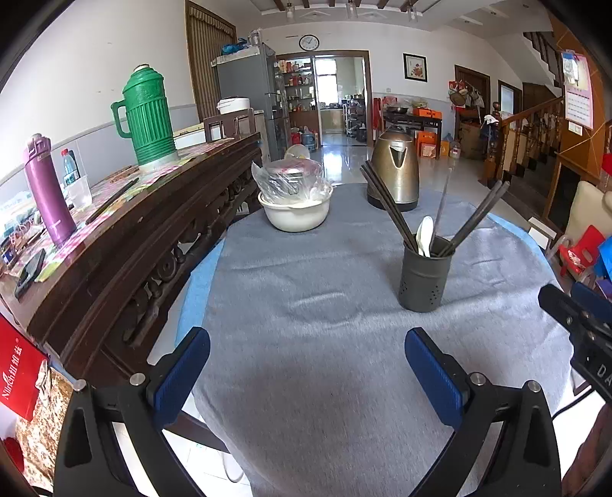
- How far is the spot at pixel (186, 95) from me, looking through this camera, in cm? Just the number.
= 163.3
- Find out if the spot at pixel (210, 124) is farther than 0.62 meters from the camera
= yep
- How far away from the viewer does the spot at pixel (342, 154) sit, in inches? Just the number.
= 140.0
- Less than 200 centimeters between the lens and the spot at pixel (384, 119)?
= nope
